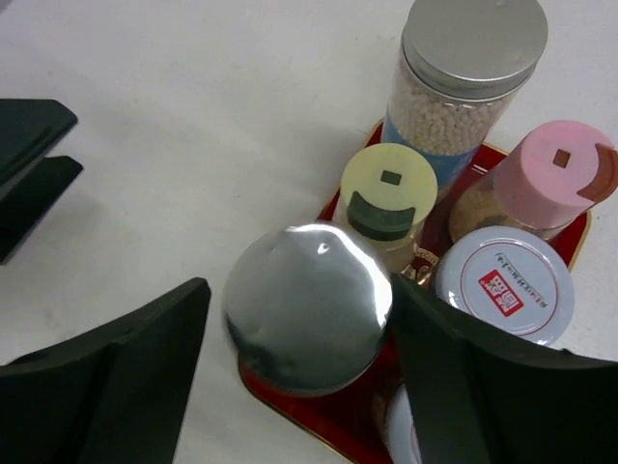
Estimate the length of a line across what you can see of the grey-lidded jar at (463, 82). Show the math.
True size ≈ 5.7 cm
Opposite edges: (401, 38), (502, 110)
Size in the image = √((502 - 401)² + (110 - 38)²) = 124 px
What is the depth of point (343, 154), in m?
0.314
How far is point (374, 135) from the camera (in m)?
0.299
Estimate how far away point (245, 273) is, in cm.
12.8
